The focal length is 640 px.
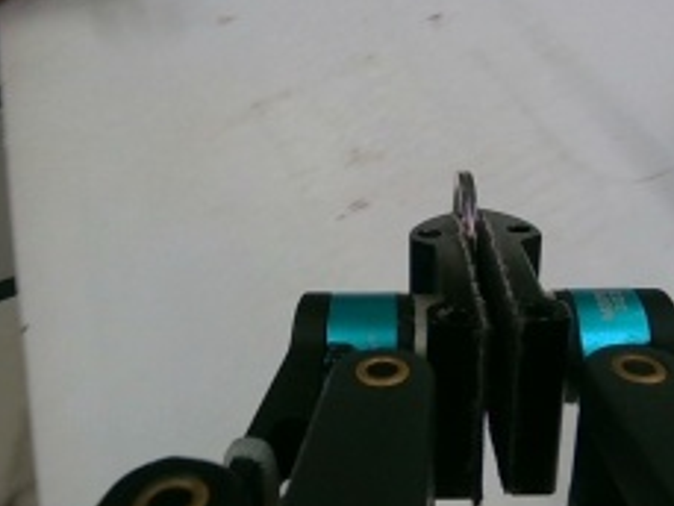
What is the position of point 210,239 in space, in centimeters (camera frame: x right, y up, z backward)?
(-5.9, 0.6, -31.1)

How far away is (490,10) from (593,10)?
0.059 metres

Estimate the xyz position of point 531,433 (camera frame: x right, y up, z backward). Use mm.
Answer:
(26, -24, -83)

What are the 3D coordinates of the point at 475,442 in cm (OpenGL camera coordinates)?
(1.8, -2.5, -8.4)

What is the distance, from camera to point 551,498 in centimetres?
21.2

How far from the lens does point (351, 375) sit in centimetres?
7.1

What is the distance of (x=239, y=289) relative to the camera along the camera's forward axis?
292mm

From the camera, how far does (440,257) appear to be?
102mm

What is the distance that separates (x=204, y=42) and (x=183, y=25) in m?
0.028

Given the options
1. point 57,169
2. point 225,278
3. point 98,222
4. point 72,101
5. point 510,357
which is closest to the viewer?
point 510,357

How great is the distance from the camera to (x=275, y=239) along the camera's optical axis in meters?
0.303

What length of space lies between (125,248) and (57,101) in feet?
0.447

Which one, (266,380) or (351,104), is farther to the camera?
(351,104)

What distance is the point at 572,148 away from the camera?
296 millimetres

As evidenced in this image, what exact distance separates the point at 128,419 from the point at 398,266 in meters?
0.127

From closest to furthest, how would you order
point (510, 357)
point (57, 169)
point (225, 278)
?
point (510, 357) → point (225, 278) → point (57, 169)

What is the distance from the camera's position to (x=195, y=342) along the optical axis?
0.281m

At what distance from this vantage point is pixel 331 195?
31.1cm

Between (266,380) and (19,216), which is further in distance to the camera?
(19,216)

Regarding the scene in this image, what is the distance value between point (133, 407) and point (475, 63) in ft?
0.791

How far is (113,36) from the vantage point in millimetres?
429

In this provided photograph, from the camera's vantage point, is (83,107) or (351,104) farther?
(83,107)

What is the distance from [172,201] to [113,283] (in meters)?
0.051
